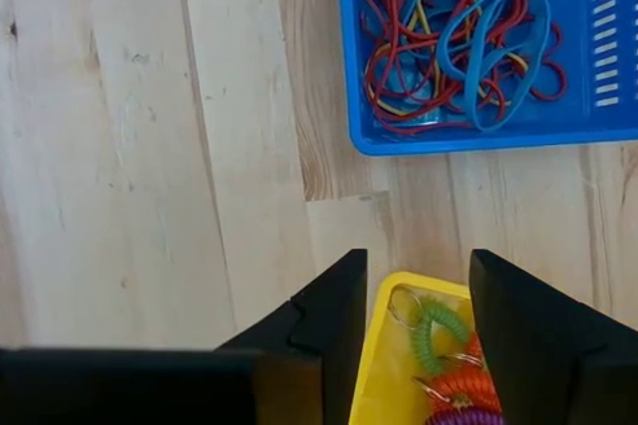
alignment move for the yellow bin at (398, 346)? Use centimetres. Roughly is fine. Digits only. Count left and up as positive.

(+0, -10)

how far ahead along the gripper direction is the yellow bin at (398, 346)
Use centimetres. Roughly is fine. Digits only.

9

